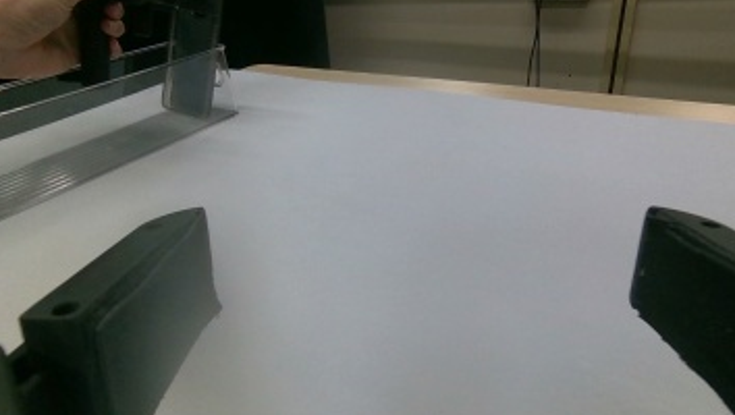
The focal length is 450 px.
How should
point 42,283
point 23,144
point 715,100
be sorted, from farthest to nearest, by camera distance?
point 715,100
point 23,144
point 42,283

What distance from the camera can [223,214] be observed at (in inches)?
12.42

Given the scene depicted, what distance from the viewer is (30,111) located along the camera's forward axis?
1.119 feet

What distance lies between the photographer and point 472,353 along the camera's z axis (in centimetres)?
19.3

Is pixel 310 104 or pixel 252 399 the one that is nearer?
pixel 252 399

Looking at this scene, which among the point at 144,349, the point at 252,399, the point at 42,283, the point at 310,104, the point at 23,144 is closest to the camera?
the point at 144,349

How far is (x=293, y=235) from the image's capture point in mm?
284

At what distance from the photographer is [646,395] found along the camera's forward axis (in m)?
0.167

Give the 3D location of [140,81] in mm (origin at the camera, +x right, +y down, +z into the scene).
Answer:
(-202, -112, 403)

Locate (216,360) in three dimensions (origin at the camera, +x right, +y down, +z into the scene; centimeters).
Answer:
(-6.8, 6.9, 20.7)

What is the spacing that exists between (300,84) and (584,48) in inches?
45.71

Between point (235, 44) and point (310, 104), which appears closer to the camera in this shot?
point (310, 104)

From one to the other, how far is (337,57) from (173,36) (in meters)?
1.449

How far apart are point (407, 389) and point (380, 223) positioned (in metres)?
0.120

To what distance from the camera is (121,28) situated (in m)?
0.404

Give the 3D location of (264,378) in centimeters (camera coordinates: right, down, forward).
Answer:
(-4.4, 7.3, 19.6)

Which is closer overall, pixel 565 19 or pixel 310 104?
pixel 310 104

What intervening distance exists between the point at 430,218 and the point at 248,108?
12.10 inches

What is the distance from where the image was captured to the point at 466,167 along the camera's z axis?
336 millimetres

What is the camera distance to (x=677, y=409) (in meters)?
0.161

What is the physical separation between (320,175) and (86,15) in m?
0.257

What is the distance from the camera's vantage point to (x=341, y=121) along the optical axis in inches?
17.50

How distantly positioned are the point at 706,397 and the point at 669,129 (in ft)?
0.851
